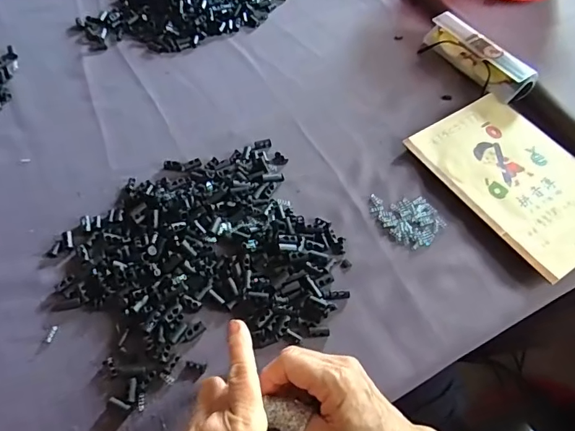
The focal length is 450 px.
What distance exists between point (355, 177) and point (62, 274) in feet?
0.98

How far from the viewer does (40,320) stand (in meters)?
0.41

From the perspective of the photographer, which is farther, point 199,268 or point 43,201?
point 43,201

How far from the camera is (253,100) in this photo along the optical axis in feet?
1.79

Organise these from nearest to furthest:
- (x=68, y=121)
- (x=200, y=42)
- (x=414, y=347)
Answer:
(x=414, y=347)
(x=68, y=121)
(x=200, y=42)

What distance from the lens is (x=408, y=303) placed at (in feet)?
1.34

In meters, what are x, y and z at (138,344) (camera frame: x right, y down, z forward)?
(-0.123, 0.107, 0.389)

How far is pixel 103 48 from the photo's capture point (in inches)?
23.63

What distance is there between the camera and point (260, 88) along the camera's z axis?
56.0 centimetres

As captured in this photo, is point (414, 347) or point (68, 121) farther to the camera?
point (68, 121)

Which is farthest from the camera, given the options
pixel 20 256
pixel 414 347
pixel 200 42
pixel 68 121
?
pixel 200 42

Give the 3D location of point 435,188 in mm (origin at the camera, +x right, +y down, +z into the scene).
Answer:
(159, -29, 474)

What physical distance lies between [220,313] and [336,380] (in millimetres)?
138

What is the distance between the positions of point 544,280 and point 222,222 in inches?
12.08

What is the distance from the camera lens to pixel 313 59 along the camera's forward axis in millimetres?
586

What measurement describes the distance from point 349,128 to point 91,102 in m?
0.30

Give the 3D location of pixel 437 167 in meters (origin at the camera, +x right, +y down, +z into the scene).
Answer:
(0.163, -0.052, 0.478)

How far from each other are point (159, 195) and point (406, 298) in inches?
10.16

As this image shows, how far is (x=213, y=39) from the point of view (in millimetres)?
609

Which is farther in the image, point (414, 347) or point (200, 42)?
point (200, 42)

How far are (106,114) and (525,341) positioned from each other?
0.73 metres

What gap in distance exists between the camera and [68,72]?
57.2 cm

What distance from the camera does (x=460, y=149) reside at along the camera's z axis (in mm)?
491
